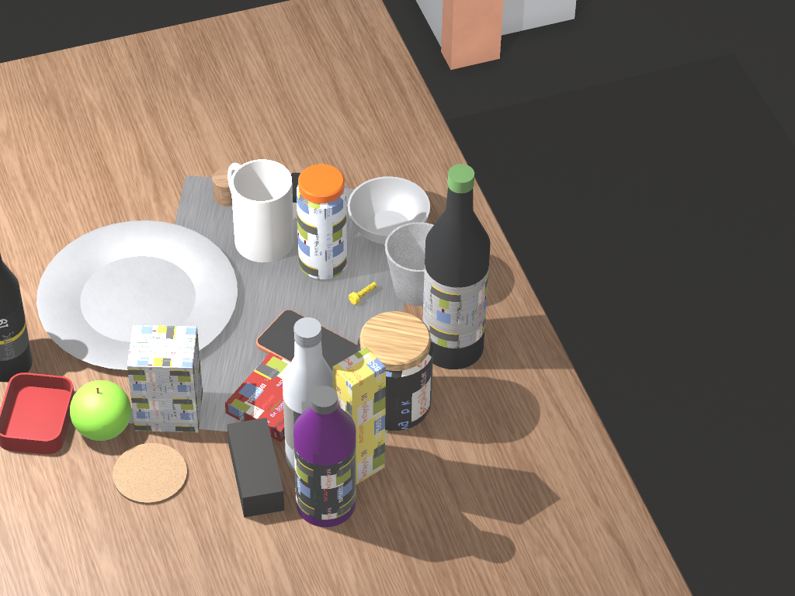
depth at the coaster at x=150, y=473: 2.53 m.
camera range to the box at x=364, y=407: 2.43 m.
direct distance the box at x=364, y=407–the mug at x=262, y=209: 0.37 m.
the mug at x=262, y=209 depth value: 2.69 m.
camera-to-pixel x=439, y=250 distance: 2.51 m.
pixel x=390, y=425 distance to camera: 2.57 m.
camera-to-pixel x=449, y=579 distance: 2.45 m.
